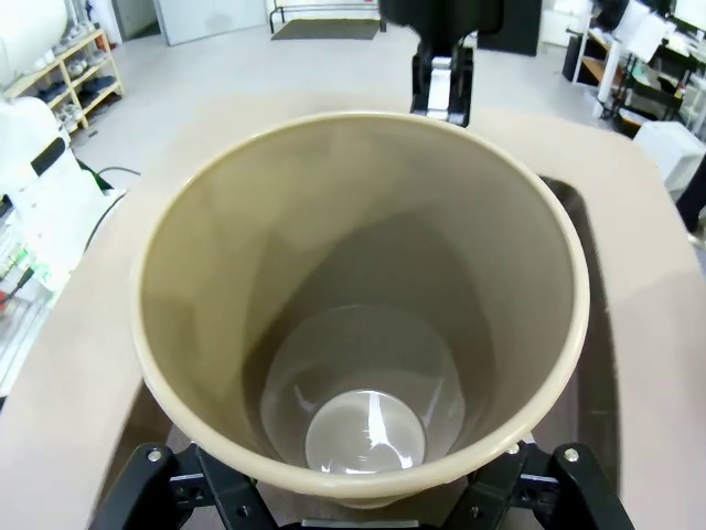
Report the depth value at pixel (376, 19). 313.7 centimetres
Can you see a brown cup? yes
